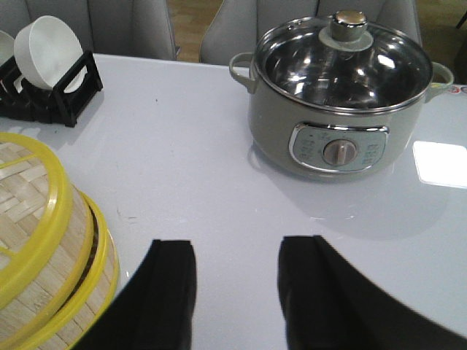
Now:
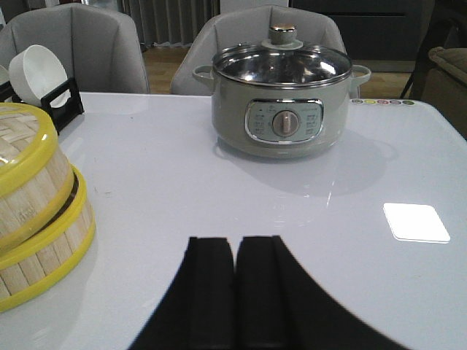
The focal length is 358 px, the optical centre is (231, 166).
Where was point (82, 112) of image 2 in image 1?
[100, 89]
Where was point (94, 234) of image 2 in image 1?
[118, 277]
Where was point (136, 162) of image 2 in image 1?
[161, 170]
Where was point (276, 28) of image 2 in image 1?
[339, 21]
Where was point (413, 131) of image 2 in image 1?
out of view
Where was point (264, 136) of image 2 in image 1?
[311, 162]
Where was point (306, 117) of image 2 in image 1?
[366, 146]
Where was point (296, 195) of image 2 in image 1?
[342, 236]
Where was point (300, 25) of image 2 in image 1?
out of view
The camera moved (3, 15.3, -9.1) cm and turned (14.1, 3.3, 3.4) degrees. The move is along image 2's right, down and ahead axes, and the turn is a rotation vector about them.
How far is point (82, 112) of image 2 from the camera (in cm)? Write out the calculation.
Same point in image 1: (100, 89)
Lens distortion: small
Without the rotation = (100, 89) rotated by (-14.1, -3.3, -3.4) degrees = (77, 186)
Disparity in y = 186 − 112 = 74 px
Pixels from centre = 186 − 166 = 20 px
Depth = (focal length × move down − pixels from centre × move ahead) / disparity = (358 × 15.3 − 20 × (-9.1)) / 74 = (5477.4 − (-182)) / 74 = 5659.4 / 74 = 76.5 cm
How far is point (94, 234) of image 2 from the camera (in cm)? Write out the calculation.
Same point in image 1: (118, 277)
Lens distortion: small
Without the rotation = (118, 277) rotated by (-14.1, -3.3, -3.4) degrees = (90, 396)
Disparity in y = 396 − 234 = 162 px
Pixels from centre = 396 − 166 = 230 px
Depth = (focal length × move down − pixels from centre × move ahead) / disparity = (358 × 15.3 − 230 × (-9.1)) / 162 = (5477.4 − (-2093)) / 162 = 7570.4 / 162 = 46.7 cm
